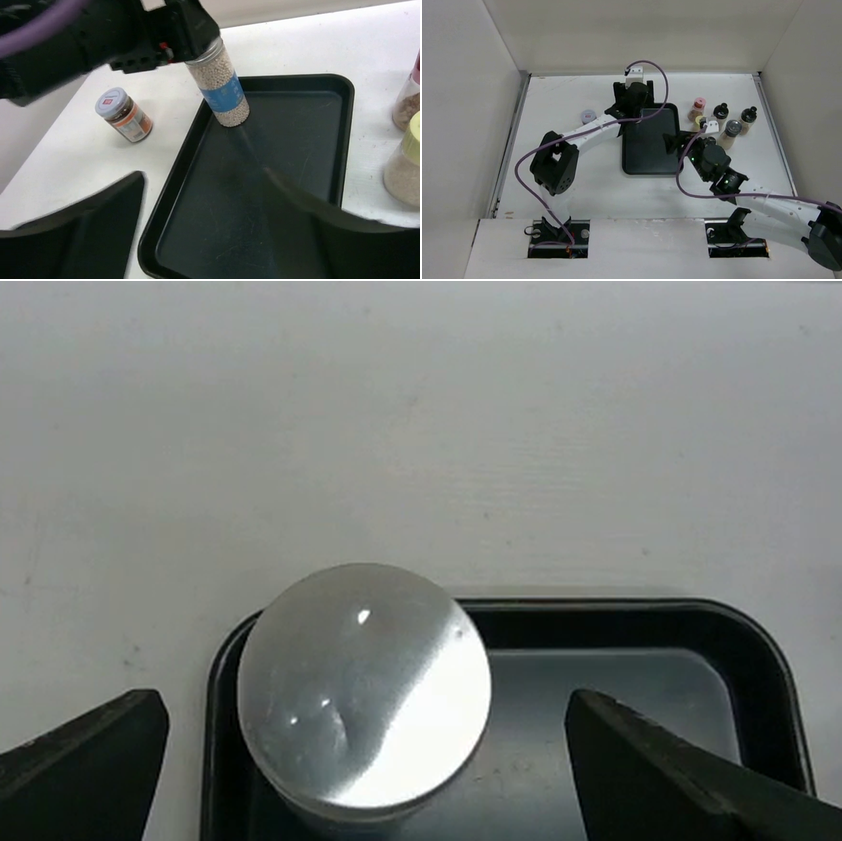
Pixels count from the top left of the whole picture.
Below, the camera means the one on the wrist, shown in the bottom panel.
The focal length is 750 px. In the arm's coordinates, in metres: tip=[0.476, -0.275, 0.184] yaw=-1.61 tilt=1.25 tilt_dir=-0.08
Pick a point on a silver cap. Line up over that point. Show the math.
Silver cap: at (363, 696)
Going straight down, the gripper lands at: (357, 727)
Error right in the image: about 0.002 m
Error up in the image: about 0.007 m
Image right, in the arm's axes = (cos(yaw), sin(yaw)) = (cos(-1.61), sin(-1.61)) = (-0.039, -0.999)
Image up, in the arm's axes = (-sin(yaw), cos(yaw)) = (0.999, -0.039)
Move = error right * image right + error up * image up = 0.002 * (-0.039, -0.999) + 0.007 * (0.999, -0.039) = (0.007, -0.002) m
Target = tip + move = (0.476, -0.275) + (0.007, -0.002) = (0.483, -0.277) m
Length of the move = sqrt(0.007^2 + (-0.002)^2) = 0.007 m
Lined up before the move (within 0.02 m)? 0.007 < 0.02, so yes
